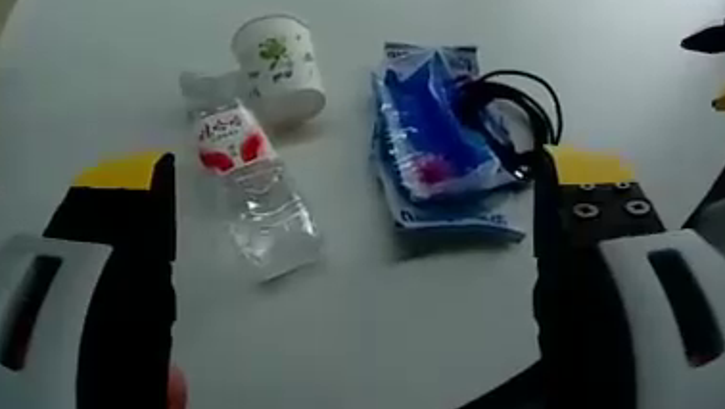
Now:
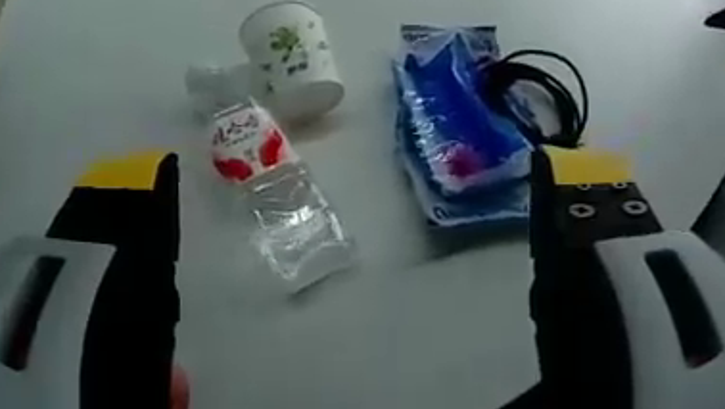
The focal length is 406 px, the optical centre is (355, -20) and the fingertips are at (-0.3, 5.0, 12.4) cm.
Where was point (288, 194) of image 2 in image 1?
[264, 187]
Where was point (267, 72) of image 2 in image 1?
[255, 78]
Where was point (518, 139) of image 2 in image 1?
[485, 151]
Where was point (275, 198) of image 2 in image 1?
[252, 189]
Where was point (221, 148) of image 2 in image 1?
[206, 143]
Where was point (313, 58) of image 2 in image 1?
[298, 68]
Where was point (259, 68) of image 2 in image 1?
[248, 75]
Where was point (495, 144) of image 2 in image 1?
[464, 155]
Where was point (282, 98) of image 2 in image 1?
[268, 103]
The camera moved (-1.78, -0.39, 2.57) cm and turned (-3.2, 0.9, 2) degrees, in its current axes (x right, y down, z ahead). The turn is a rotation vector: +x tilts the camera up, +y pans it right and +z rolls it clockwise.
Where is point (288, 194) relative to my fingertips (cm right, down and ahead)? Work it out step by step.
In image 1: (264, 187)
Lens distortion: large, but it has little effect on this depth
Corrected for the turn = (264, 187) rotated by (3.2, -0.9, -2) degrees = (267, 163)
Disparity in y = 163 - 194 = -31 px
Pixels from centre = 163 - (-20) = 183 px
Depth = (focal length · move down - pixels from centre · move ahead) / disparity = (406 · (-0.39) - 183 · 2.57) / (-31) = (-158.34 - 470.31) / (-31) = -628.65 / (-31) = 20.3 cm
Right of the camera ≈ -3.8 cm
Down from the camera ≈ 12.1 cm
Offset = (right, down, depth) - fingertips = (-3.8, 12.1, 20.3) - (-0.3, 5.0, 12.4) = (-3.5, 7.1, 7.9) cm
Between the fingers? no
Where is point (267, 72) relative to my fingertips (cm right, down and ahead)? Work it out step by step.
In image 1: (255, 78)
Lens distortion: too large to triangulate
Depth ≈ 29.1 cm
Right of the camera ≈ -6.5 cm
Down from the camera ≈ 6.8 cm
Offset = (right, down, depth) - fingertips = (-6.5, 6.8, 29.1) - (-0.3, 5.0, 12.4) = (-6.2, 1.8, 16.7) cm
Between the fingers? no
